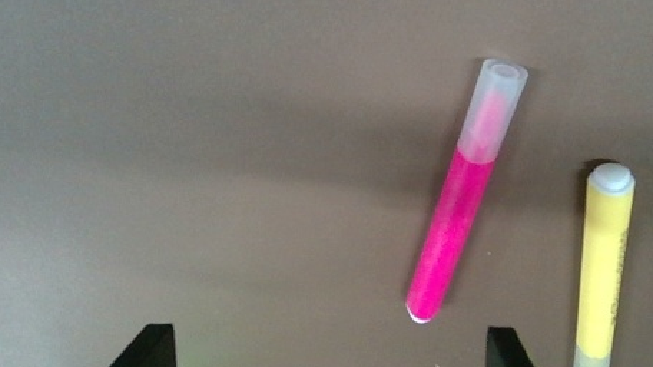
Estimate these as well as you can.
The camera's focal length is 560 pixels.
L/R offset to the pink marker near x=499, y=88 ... 5.6 cm to the right.
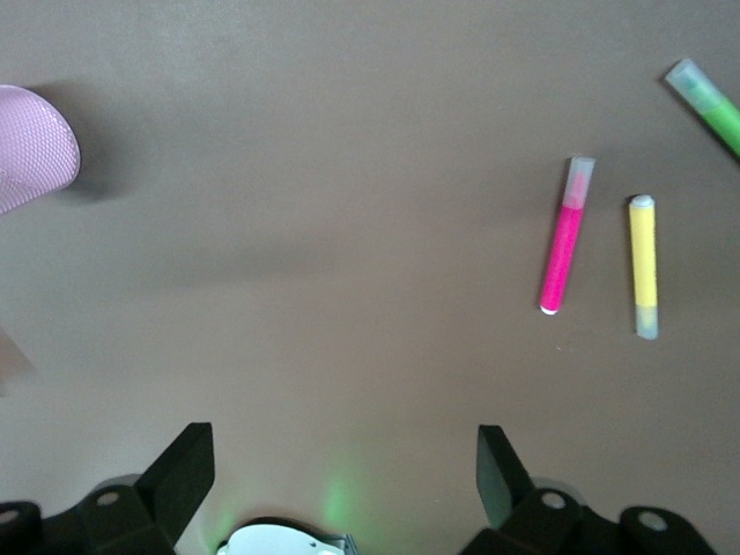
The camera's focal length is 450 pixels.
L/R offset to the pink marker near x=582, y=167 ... 16.0 cm to the right.
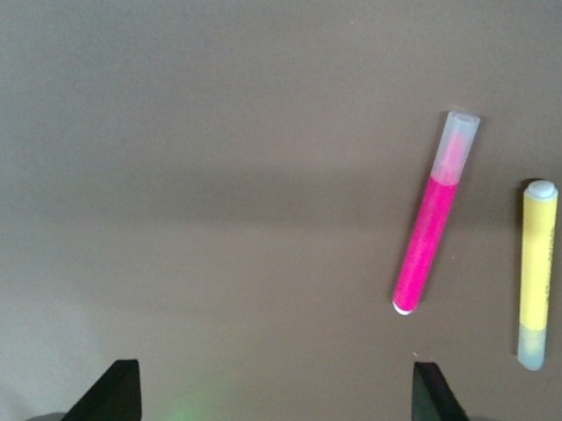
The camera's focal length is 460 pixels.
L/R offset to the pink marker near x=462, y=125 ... 8.8 cm to the right.
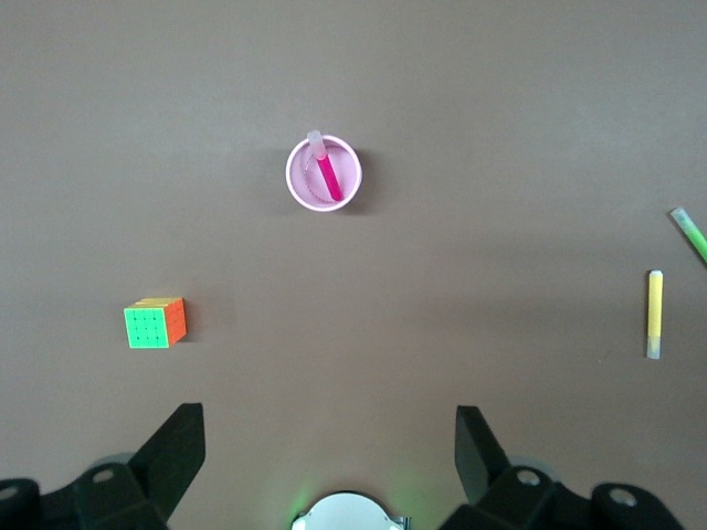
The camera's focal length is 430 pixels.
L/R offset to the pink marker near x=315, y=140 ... 3.8 cm to the left.
